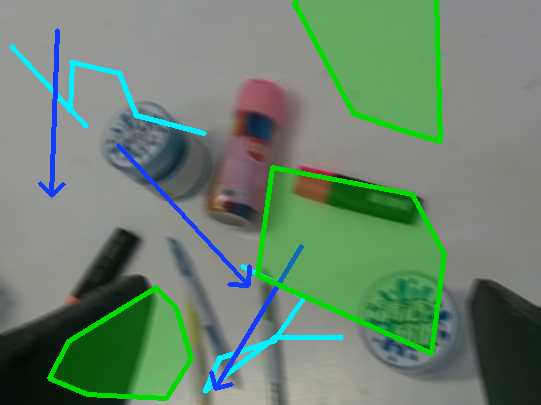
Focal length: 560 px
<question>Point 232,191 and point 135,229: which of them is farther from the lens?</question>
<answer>point 135,229</answer>
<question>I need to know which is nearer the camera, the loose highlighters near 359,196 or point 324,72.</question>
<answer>the loose highlighters near 359,196</answer>
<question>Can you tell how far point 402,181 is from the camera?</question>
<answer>0.451 m</answer>
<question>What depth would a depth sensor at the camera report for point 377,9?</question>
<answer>0.520 m</answer>
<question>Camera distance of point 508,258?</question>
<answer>0.398 m</answer>
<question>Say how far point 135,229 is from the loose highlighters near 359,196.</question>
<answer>0.216 m</answer>
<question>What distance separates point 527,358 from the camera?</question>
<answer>0.102 m</answer>
